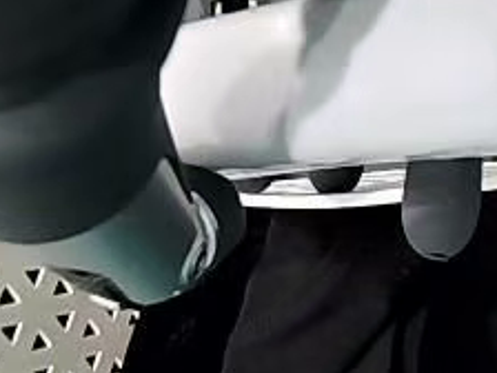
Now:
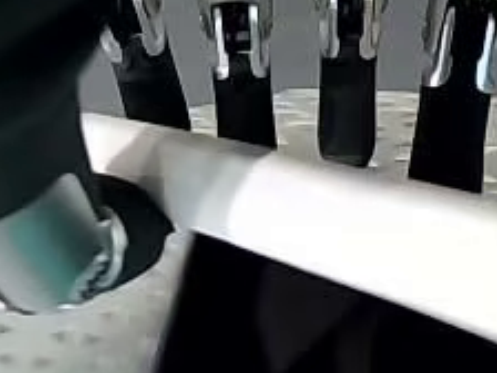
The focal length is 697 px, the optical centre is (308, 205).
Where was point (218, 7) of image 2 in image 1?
on the gripper
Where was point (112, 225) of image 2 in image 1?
on the gripper
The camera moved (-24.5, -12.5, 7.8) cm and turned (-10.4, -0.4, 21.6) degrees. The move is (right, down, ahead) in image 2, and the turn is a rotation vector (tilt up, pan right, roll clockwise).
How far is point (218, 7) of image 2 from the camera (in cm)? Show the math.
In image 1: it moves with the camera, so can't triangulate
Depth by eye: about 13.9 cm
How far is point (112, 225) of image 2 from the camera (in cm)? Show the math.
In image 1: it moves with the camera, so can't triangulate
Depth by eye: about 10.9 cm
